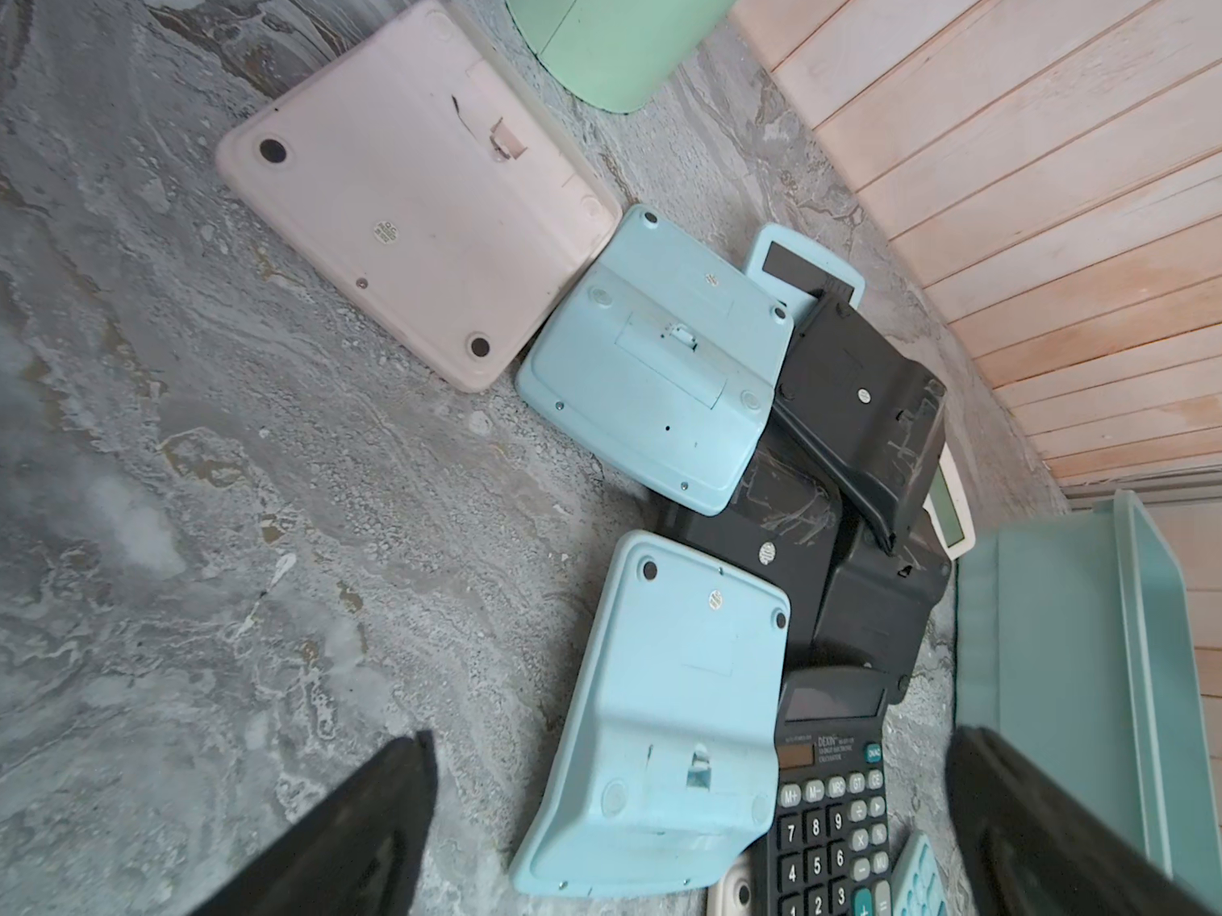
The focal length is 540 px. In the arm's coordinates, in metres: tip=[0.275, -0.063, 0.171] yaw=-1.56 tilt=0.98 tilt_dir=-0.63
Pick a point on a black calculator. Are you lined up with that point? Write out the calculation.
Black calculator: at (825, 853)
Where the gripper would land, going straight down: (418, 670)
Error right in the picture: about 0.213 m
Error up in the picture: about -0.102 m
Picture right, in the arm's axes = (cos(yaw), sin(yaw)) = (cos(-1.56), sin(-1.56)) = (0.011, -1.000)
Picture up, in the arm's axes = (-sin(yaw), cos(yaw)) = (1.000, 0.011)
Move = error right * picture right + error up * picture up = 0.213 * (0.011, -1.000) + (-0.102) * (1.000, 0.011) = (-0.100, -0.214) m
Target = tip + move = (0.275, -0.063) + (-0.100, -0.214) = (0.175, -0.277) m
Length of the move = sqrt((-0.100)^2 + (-0.214)^2) = 0.236 m
Lined up (within 0.02 m)? 0.236 >= 0.02, so no
